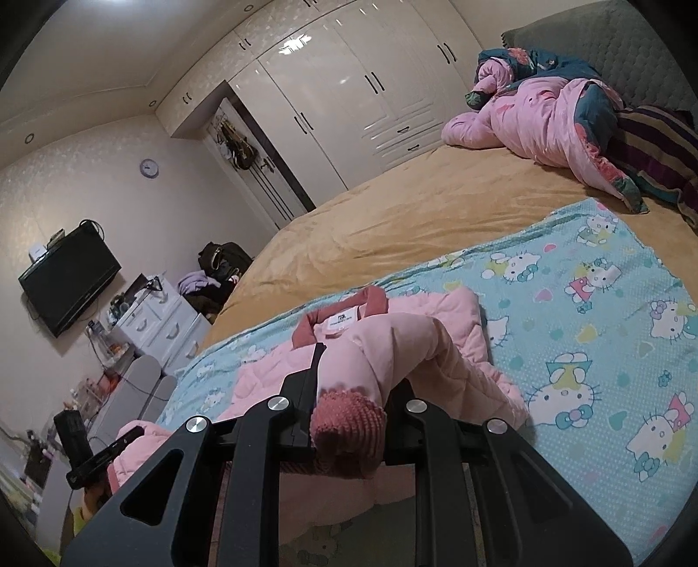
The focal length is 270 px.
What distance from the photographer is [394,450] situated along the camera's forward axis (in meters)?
0.064

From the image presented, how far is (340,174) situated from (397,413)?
273.8 centimetres

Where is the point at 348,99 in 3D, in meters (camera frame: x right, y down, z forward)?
(0.012, -1.769, 2.080)

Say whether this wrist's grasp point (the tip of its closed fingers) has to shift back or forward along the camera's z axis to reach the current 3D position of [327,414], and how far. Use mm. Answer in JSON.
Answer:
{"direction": "back", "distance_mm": 60}

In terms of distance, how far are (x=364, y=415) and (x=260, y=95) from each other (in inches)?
115.94

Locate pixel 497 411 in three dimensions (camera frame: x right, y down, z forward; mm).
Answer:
(101, 84, 146)

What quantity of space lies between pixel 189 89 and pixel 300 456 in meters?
3.456

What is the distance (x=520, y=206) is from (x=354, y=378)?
0.720 meters

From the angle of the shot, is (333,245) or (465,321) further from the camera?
(333,245)

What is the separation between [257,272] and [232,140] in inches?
89.86

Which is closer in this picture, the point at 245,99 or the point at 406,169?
the point at 406,169

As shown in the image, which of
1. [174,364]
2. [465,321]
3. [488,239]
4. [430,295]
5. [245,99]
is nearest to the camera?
[465,321]

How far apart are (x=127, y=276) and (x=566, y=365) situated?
2443 mm

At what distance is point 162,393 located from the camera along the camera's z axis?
1.216 meters

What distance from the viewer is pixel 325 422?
0.067 m

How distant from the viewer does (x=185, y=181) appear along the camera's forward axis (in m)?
2.465

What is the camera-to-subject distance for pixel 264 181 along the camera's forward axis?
3.007 meters

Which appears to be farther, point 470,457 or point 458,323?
point 458,323

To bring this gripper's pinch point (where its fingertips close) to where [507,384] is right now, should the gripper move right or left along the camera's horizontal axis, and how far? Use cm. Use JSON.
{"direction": "right", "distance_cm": 21.0}

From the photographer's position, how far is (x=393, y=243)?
2.607 feet

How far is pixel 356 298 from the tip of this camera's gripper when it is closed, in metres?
0.492

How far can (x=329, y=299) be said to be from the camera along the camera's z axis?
71.7 centimetres

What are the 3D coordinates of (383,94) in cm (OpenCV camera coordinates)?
(33.8, -179.6, 201.8)

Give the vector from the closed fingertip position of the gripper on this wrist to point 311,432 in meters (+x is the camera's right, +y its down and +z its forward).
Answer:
(-0.011, 0.005, -0.062)

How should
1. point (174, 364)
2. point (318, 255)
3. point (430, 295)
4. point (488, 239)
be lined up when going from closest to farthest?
point (430, 295) → point (488, 239) → point (318, 255) → point (174, 364)

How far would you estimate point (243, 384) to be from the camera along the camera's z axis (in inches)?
21.01

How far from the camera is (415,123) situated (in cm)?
215.5
